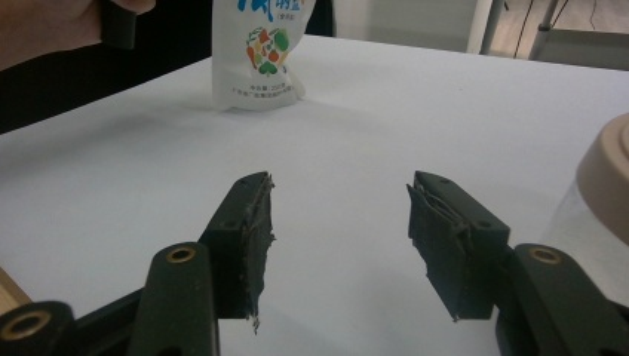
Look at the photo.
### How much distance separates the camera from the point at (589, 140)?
around 26.1 centimeters

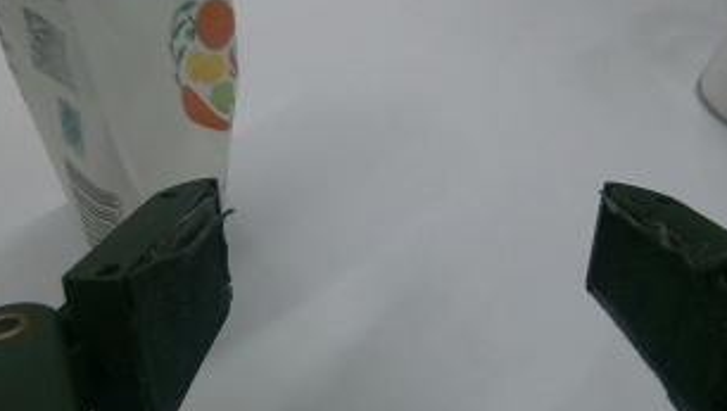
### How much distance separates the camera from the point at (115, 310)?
around 7.2 centimeters

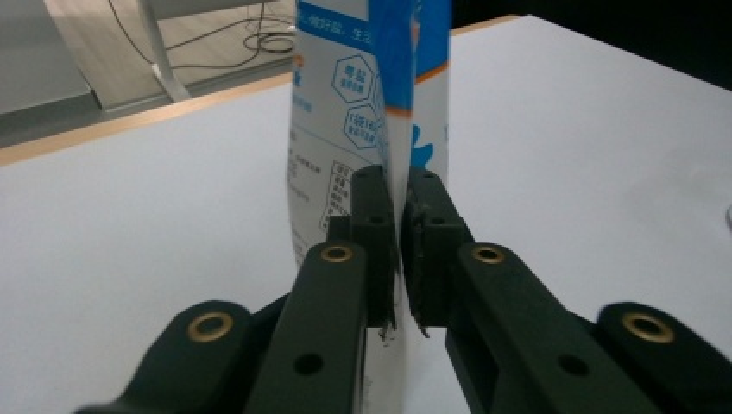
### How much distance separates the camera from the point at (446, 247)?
around 8.2 centimeters

